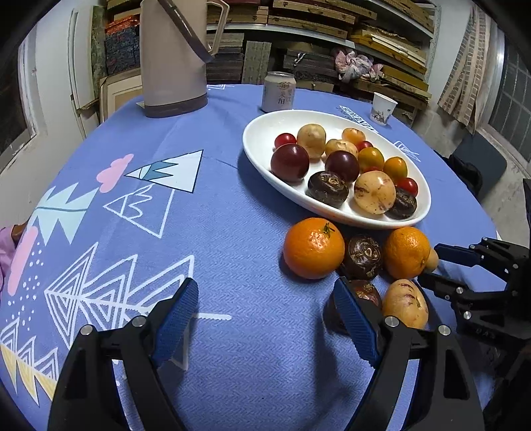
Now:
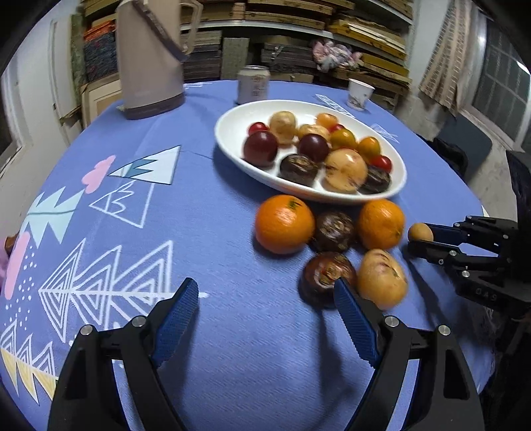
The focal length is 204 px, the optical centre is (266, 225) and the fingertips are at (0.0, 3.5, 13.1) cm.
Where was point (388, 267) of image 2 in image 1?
[413, 298]
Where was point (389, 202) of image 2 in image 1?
[416, 230]
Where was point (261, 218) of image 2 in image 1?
[293, 241]
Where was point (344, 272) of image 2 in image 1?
[371, 301]
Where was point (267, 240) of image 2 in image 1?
[299, 265]
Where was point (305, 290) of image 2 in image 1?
[330, 317]
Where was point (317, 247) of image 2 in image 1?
[346, 274]
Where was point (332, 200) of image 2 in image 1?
[362, 224]
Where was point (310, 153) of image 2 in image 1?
[340, 172]
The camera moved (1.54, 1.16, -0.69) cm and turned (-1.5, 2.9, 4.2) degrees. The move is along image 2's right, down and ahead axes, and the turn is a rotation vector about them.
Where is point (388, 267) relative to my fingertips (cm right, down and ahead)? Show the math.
Same point in image 1: (413, 298)
Lens distortion: too large to triangulate
Depth ≈ 12.1 cm
Right of the camera ≈ 8.4 cm
Down from the camera ≈ 2.9 cm
Offset = (right, down, depth) - fingertips = (8.4, 2.9, 12.1) - (0.0, 3.5, 13.1) = (8.4, -0.6, -1.0) cm
If I closed now, would that point be between the fingertips? no
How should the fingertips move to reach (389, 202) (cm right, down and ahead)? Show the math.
Same point in image 1: (416, 230)
Lens distortion: too large to triangulate
Depth ≈ 15.5 cm
Right of the camera ≈ 10.8 cm
Down from the camera ≈ -2.1 cm
Offset = (right, down, depth) - fingertips = (10.8, -2.1, 15.5) - (0.0, 3.5, 13.1) = (10.8, -5.6, 2.4) cm
If I closed now, would that point be between the fingertips? no
